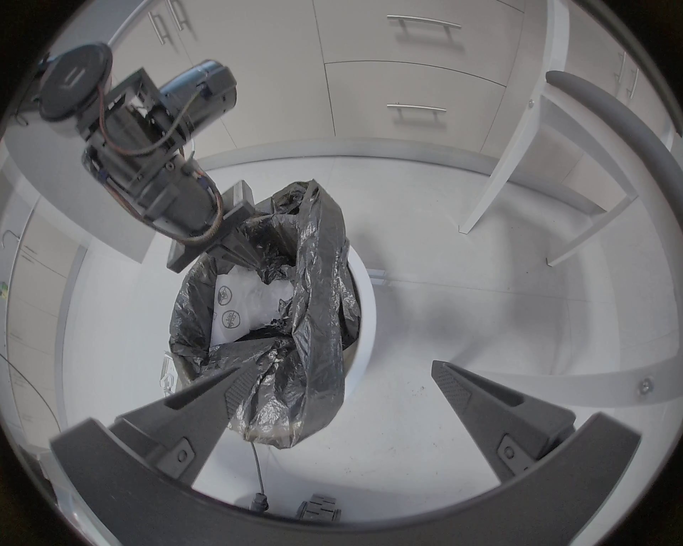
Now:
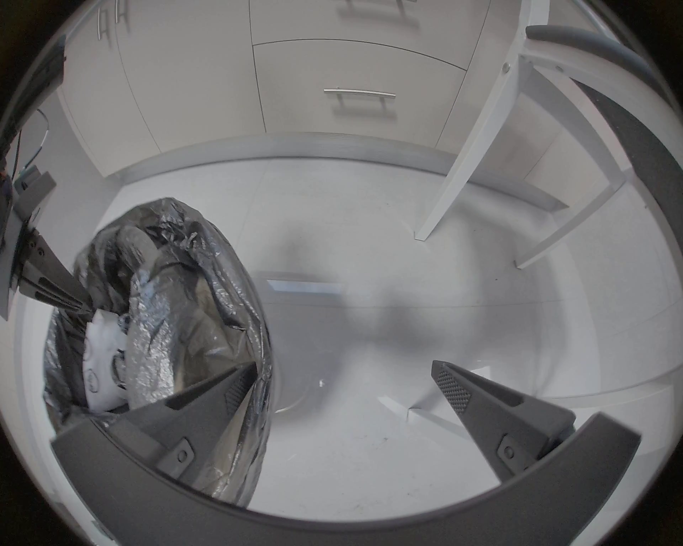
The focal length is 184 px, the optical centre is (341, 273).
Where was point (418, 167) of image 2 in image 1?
[465, 168]
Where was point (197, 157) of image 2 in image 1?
[269, 152]
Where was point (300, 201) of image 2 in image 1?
[364, 196]
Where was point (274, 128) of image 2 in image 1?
[342, 133]
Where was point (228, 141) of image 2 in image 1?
[300, 141]
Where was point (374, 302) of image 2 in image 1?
[423, 279]
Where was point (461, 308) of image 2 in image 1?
[493, 292]
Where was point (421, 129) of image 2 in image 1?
[467, 137]
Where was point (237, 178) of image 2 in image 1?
[308, 173]
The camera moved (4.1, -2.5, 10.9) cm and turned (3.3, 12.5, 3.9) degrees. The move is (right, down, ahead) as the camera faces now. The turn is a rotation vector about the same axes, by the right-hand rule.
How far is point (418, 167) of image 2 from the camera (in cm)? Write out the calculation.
Same point in image 1: (465, 168)
Lens distortion: too large to triangulate
Estimated depth ≈ 53.3 cm
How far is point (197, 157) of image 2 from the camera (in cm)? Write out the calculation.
Same point in image 1: (269, 152)
Lens distortion: too large to triangulate
Estimated depth ≈ 45.1 cm
